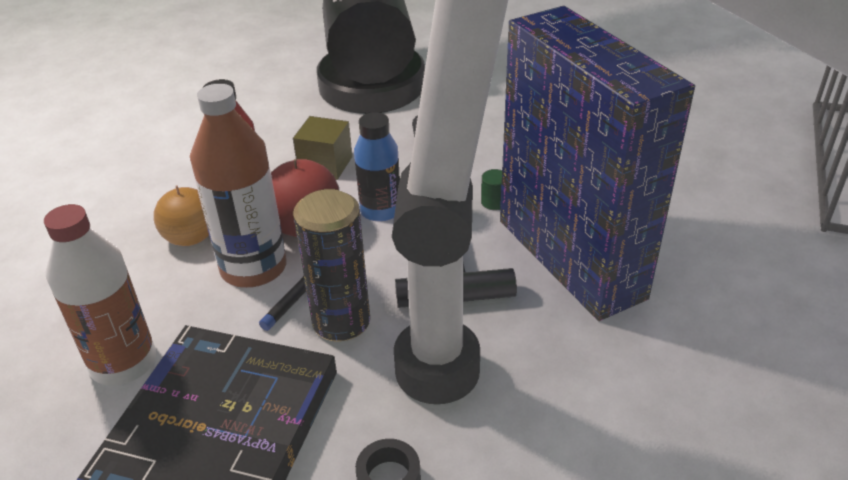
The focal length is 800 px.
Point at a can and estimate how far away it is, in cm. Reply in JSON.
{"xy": [333, 263], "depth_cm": 64.3}
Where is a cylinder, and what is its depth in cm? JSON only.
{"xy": [491, 189], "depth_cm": 82.7}
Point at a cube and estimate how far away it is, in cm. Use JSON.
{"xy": [324, 143], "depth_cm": 86.7}
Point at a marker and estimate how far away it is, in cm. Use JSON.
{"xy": [283, 305], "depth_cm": 72.8}
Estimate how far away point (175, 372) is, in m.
0.66
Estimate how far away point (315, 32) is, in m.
1.18
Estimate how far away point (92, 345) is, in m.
0.64
